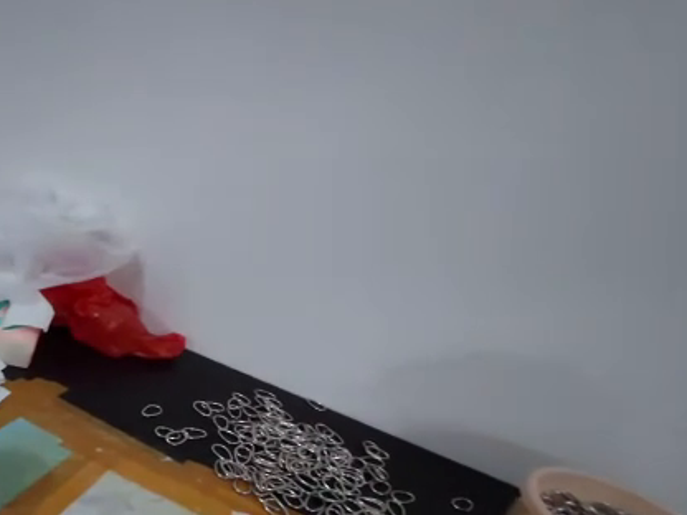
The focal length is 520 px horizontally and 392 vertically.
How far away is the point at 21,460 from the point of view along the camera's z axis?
0.372m

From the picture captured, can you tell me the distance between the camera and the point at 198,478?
0.455 meters

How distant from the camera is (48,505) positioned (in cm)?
34.0

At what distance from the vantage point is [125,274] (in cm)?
71.0

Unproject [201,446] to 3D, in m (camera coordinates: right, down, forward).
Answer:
(-0.139, 0.262, 0.509)

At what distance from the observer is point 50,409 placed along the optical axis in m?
0.456

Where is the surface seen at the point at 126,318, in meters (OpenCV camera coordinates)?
(-0.264, 0.095, 0.612)

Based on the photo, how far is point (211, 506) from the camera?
0.427 m

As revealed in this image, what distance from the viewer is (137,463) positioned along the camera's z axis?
1.428ft

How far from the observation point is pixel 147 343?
61.4 centimetres

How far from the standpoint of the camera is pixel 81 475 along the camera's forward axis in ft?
1.274

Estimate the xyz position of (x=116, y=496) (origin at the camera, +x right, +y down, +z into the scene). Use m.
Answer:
(-0.183, 0.273, 0.383)
